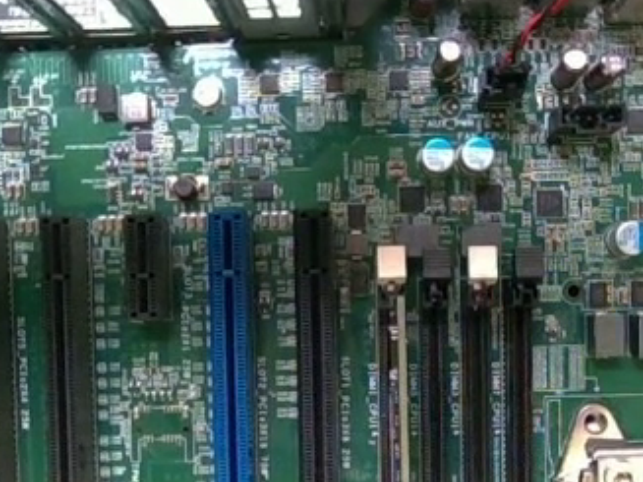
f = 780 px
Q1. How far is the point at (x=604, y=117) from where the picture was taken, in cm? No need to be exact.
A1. 19 cm

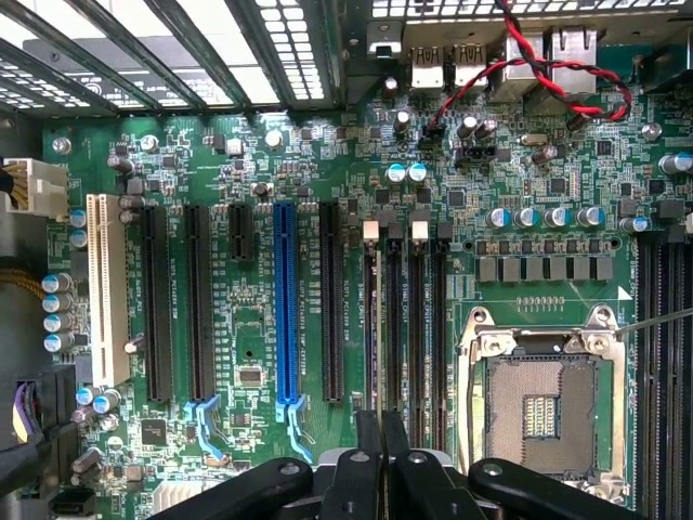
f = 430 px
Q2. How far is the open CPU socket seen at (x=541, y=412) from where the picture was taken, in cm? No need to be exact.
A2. 20 cm

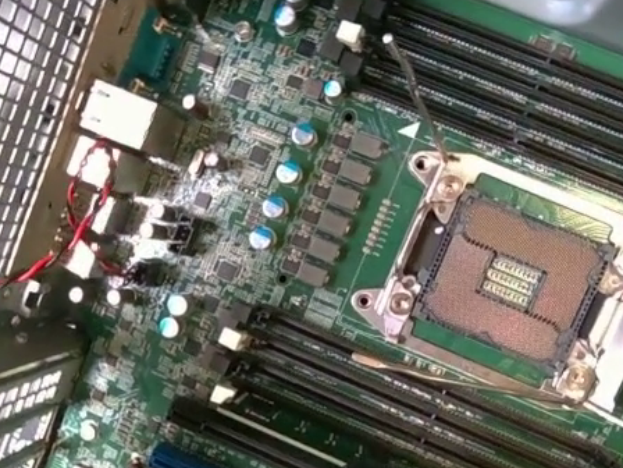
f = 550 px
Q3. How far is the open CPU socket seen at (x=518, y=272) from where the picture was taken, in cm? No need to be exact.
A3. 20 cm

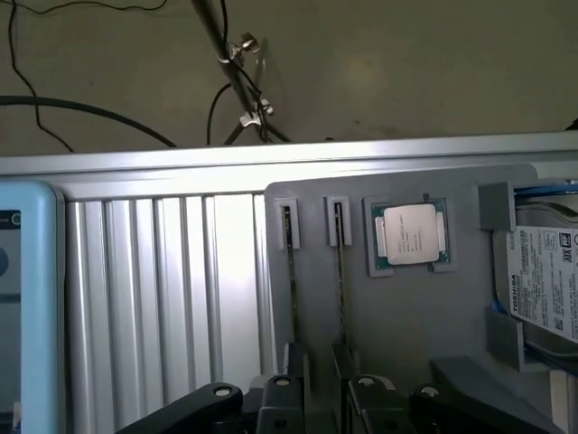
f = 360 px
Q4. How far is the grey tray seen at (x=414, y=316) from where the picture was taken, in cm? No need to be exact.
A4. 27 cm

